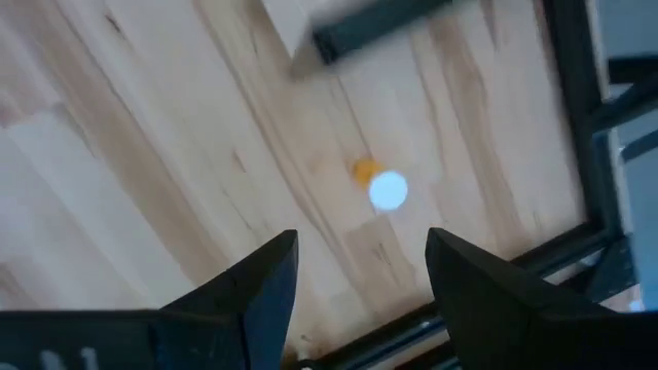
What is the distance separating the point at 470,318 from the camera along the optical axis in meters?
0.078

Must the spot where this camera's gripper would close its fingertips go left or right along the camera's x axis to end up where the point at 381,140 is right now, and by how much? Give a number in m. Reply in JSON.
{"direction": "right", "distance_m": 0.029}

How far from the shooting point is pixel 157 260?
275 millimetres

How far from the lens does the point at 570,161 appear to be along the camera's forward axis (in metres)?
0.310

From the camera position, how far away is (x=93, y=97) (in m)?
0.236

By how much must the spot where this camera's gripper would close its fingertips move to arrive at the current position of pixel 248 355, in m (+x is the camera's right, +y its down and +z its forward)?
(-0.027, 0.014, -0.045)

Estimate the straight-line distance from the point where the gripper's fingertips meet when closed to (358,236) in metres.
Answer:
0.190

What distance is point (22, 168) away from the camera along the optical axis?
24.0 cm

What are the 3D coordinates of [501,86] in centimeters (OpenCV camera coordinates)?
(14.2, -8.5, 28.1)

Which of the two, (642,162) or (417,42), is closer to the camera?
(417,42)

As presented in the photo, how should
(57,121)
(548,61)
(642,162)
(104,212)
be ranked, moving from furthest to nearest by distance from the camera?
1. (642,162)
2. (548,61)
3. (104,212)
4. (57,121)

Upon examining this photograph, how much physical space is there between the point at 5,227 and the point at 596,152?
48.3cm

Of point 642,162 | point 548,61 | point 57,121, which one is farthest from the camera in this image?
point 642,162

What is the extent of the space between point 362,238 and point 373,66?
146 mm

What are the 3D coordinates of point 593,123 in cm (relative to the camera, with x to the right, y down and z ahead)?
(21.6, -5.3, 27.5)

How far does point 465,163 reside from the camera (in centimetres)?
29.5

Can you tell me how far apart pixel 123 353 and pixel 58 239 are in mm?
293

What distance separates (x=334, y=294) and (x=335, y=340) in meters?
0.051

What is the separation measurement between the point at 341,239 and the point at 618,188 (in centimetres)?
25.8

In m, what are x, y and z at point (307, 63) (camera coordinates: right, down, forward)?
(-0.020, -0.094, 0.252)

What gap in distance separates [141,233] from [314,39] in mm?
204

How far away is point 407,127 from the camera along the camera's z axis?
278 millimetres

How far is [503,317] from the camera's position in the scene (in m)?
0.065

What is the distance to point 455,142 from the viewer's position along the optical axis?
0.288 m

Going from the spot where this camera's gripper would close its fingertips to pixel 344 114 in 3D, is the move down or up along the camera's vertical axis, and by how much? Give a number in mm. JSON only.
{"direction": "up", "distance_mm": 77}

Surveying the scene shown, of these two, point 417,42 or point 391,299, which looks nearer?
point 417,42
